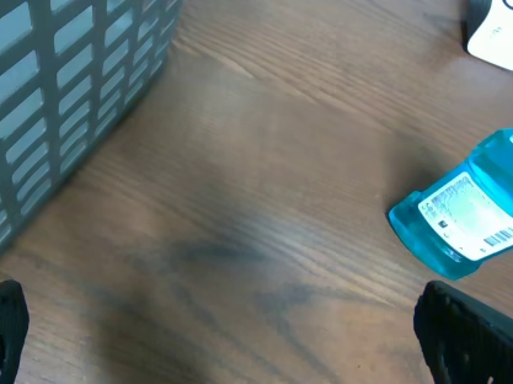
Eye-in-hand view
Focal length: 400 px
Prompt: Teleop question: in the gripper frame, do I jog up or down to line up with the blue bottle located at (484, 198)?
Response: The gripper should go down.

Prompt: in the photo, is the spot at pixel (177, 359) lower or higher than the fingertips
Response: The spot at pixel (177, 359) is lower in the photo.

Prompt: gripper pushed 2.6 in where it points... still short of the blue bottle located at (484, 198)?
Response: Yes

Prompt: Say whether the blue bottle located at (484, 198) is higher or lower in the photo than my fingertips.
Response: In the photo, the blue bottle located at (484, 198) appears higher than the fingertips.

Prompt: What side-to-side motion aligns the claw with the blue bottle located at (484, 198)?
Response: It comes to 7.1 in to the right.

